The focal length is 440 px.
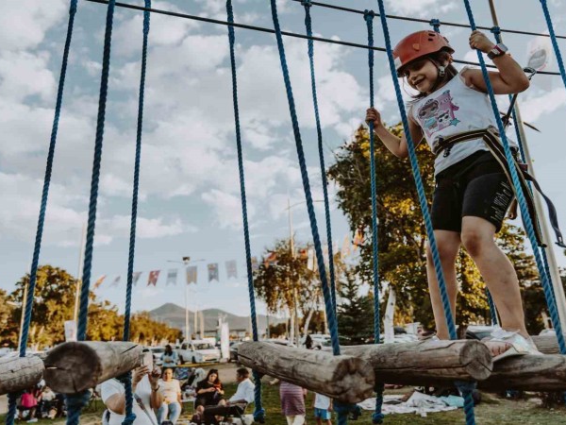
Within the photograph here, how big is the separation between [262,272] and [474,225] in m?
24.3

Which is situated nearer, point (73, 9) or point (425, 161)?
point (73, 9)

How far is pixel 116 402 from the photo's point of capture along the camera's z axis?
453cm

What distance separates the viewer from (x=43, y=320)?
3185cm

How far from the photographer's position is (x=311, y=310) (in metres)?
25.5

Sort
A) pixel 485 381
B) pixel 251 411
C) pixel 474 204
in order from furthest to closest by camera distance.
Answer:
pixel 251 411 > pixel 474 204 > pixel 485 381

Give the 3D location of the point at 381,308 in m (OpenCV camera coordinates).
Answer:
(6.40, 6.20, 28.37)

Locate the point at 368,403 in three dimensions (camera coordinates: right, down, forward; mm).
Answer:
(2132, 4754, 10913)

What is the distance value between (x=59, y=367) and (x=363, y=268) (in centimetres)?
1499

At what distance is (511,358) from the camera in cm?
152

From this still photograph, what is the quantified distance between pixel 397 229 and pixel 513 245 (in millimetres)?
3591

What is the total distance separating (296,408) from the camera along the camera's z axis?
7.29 metres

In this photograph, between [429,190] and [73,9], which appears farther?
[429,190]

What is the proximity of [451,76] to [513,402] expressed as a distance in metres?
10.3

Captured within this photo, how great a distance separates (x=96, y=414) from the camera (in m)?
11.3

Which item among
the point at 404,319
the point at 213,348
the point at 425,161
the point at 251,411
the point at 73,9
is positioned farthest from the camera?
the point at 404,319

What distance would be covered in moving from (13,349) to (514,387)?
4615cm

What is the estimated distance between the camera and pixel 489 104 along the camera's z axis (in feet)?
7.67

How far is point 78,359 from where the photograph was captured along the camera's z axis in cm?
127

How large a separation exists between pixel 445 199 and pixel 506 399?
35.5 feet

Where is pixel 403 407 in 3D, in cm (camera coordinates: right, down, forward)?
(278, 448, 1008)

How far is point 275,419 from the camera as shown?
9121 mm
